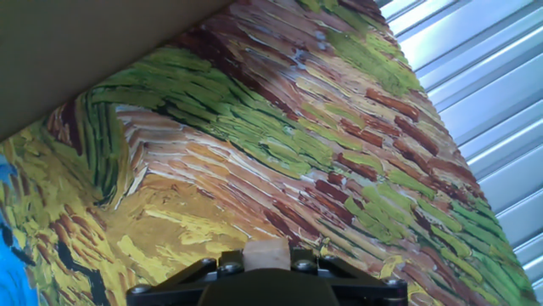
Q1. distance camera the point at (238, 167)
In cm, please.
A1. approx. 39.0 centimetres

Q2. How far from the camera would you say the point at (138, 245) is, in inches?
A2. approx. 15.5 inches

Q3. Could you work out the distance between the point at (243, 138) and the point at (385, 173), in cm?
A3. approx. 14.8 centimetres

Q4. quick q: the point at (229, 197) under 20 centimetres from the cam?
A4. no

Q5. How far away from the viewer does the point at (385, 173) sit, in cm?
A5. approx. 38.7 centimetres

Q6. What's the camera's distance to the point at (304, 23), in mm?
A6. approx. 384 millimetres

